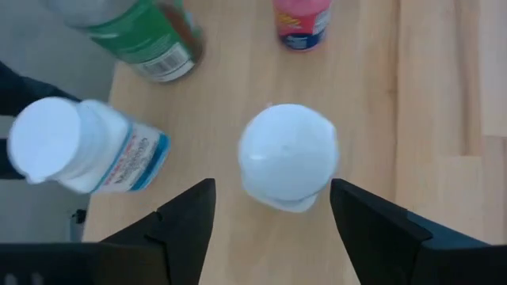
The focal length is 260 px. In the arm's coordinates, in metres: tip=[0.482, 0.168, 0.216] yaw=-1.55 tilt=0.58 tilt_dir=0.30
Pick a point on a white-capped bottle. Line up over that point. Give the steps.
White-capped bottle: at (288, 155)
Spot straight below the gripper: (276, 187)
Offset right in the picture ≈ 0.006 m
Offset up in the picture ≈ 0.011 m
Picture right, in the arm's axes = (cos(yaw), sin(yaw)) = (cos(-1.55), sin(-1.55)) = (0.021, -1.000)
Picture up, in the arm's axes = (-sin(yaw), cos(yaw)) = (1.000, 0.021)
Move = offset right × picture right + offset up × picture up = 0.006 × (0.021, -1.000) + 0.011 × (1.000, 0.021) = (0.011, -0.006) m
New position = tip + move = (0.482, 0.168) + (0.011, -0.006) = (0.493, 0.162) m
Length of the move = √(0.011² + (-0.006)²) = 0.013 m
Lined up already (within 0.02 m)? 0.013 < 0.02, so yes
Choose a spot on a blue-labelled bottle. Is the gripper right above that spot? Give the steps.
Blue-labelled bottle: at (83, 157)
Spot straight below the gripper: (276, 187)
Offset right in the picture ≈ -0.093 m
Offset up in the picture ≈ 0.014 m
Picture right, in the arm's axes = (cos(yaw), sin(yaw)) = (cos(-1.55), sin(-1.55)) = (0.021, -1.000)
Picture up, in the arm's axes = (-sin(yaw), cos(yaw)) = (1.000, 0.021)
Move = offset right × picture right + offset up × picture up = -0.093 × (0.021, -1.000) + 0.014 × (1.000, 0.021) = (0.012, 0.093) m
New position = tip + move = (0.482, 0.168) + (0.012, 0.093) = (0.494, 0.261) m
Length of the move = √(0.012² + 0.093²) = 0.094 m
Lined up (within 0.02 m)? 0.094 ≥ 0.02, so no
